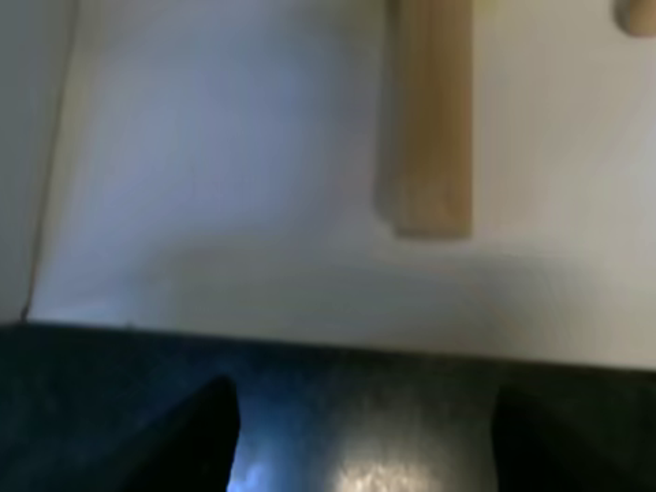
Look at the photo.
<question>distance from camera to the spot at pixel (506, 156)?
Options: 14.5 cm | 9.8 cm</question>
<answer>9.8 cm</answer>
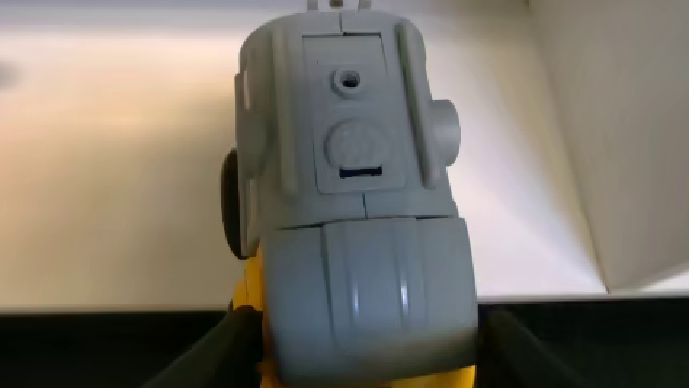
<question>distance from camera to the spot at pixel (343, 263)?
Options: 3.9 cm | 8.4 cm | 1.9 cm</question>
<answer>8.4 cm</answer>
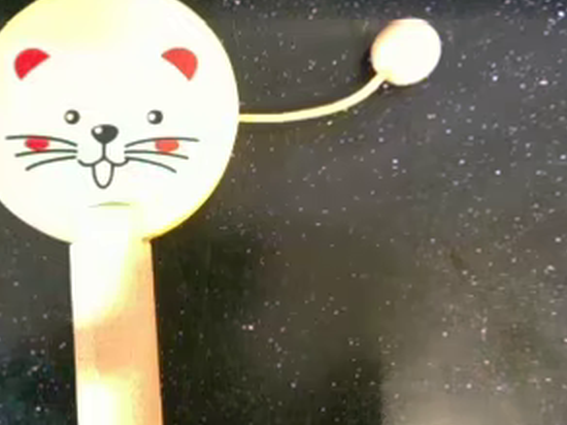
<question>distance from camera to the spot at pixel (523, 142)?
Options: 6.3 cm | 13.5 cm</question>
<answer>13.5 cm</answer>
